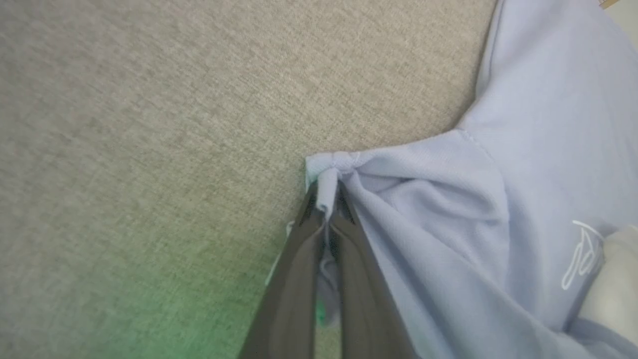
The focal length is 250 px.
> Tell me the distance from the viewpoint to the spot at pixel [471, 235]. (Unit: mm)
114 mm.
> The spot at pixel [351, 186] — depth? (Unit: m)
0.104 m.
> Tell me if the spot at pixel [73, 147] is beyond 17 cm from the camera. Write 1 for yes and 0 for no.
0
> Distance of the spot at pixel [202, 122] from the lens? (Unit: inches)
3.4 in.
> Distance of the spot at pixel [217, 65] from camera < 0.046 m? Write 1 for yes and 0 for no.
0
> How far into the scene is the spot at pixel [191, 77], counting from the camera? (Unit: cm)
8.5 cm.
